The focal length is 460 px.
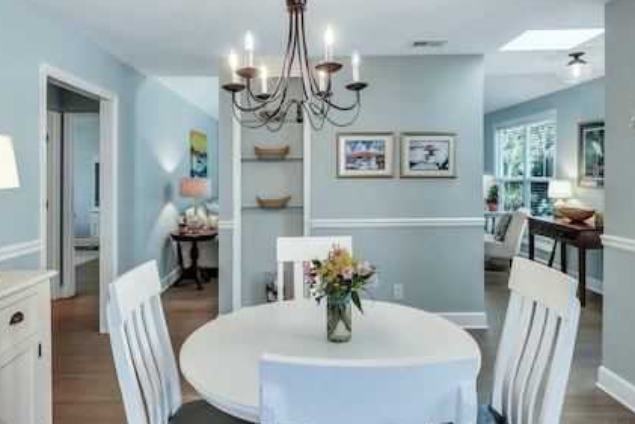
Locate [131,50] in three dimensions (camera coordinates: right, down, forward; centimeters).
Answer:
(-156, -136, 369)

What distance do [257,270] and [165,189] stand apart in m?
2.07

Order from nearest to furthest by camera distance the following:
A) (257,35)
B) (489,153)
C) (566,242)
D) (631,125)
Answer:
(631,125), (257,35), (566,242), (489,153)

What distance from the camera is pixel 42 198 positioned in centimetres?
284

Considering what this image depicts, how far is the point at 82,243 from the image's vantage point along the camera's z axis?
25.4 ft

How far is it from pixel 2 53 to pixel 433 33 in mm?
2834

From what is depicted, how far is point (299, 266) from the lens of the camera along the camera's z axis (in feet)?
8.10

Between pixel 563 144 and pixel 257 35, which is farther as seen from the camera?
pixel 563 144

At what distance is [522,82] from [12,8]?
5.38 m

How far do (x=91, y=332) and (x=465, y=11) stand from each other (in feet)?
12.7

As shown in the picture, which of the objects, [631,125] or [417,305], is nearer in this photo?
[631,125]

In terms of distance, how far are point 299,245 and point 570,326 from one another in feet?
4.42

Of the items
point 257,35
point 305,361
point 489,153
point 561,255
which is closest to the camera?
point 305,361

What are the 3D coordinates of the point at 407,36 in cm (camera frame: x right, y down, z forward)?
(70, -135, 344)

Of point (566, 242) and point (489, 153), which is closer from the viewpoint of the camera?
point (566, 242)

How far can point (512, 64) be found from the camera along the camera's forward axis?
4.58m

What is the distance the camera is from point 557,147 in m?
6.00

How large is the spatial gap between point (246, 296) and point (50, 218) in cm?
229

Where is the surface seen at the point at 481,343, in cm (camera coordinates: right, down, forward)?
(132, 104, 385)

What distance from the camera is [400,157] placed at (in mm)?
4084

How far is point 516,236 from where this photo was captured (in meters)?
5.86

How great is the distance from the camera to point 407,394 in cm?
91

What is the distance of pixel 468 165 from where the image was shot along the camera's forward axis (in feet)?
13.5
